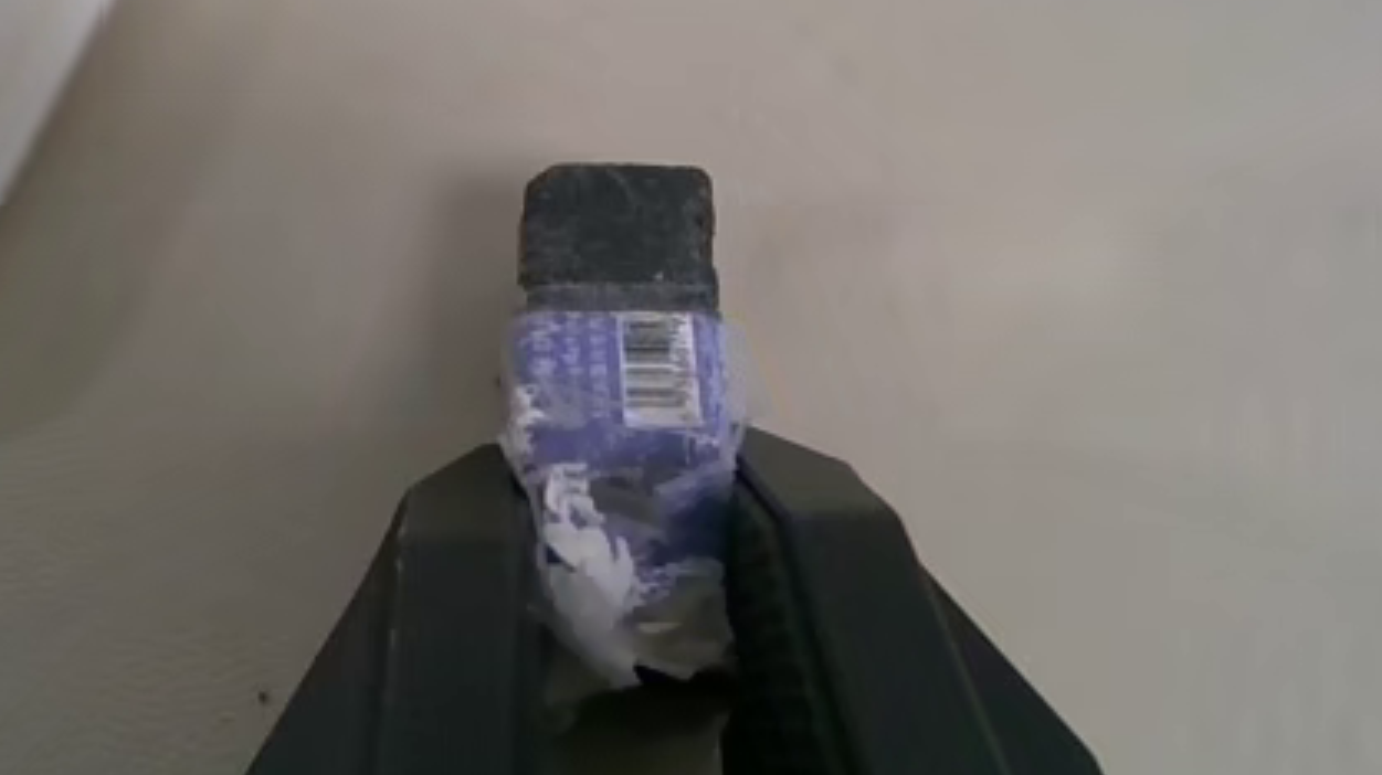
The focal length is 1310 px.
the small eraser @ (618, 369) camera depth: 90 millimeters
